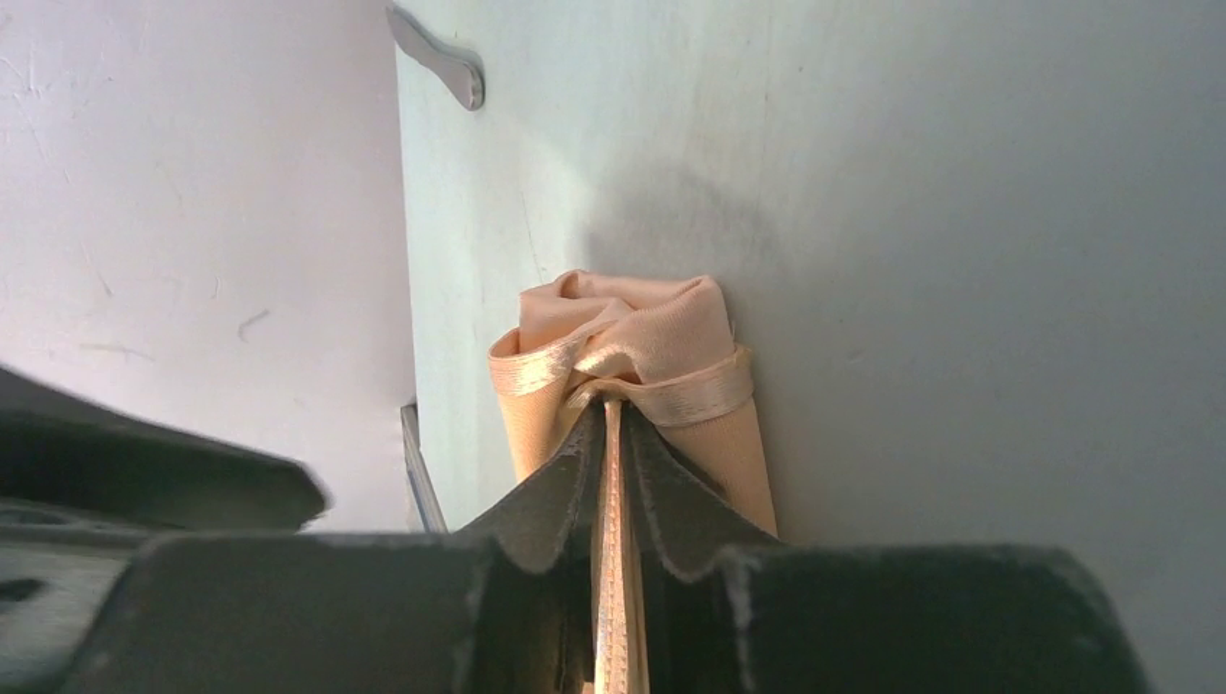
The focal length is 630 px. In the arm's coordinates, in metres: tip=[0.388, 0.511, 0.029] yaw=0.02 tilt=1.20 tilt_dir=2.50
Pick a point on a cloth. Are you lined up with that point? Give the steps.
Cloth: at (619, 336)
Where the gripper would land, going straight down: (611, 417)
Gap right in the picture ≈ 0.024 m
Gap up in the picture ≈ 0.027 m
Picture right, in the arm's axes = (cos(yaw), sin(yaw)) = (cos(0.02), sin(0.02)) = (1.000, 0.020)
Picture up, in the arm's axes = (-sin(yaw), cos(yaw)) = (-0.020, 1.000)
Move = gap right · picture right + gap up · picture up = 0.024 · (1.000, 0.020) + 0.027 · (-0.020, 1.000) = (0.023, 0.027) m
New position = tip + move = (0.388, 0.511) + (0.023, 0.027) = (0.411, 0.538) m
Distance to move = √(0.023² + 0.027²) = 0.035 m
Lined up (within 0.02 m)? 0.035 ≥ 0.02, so no
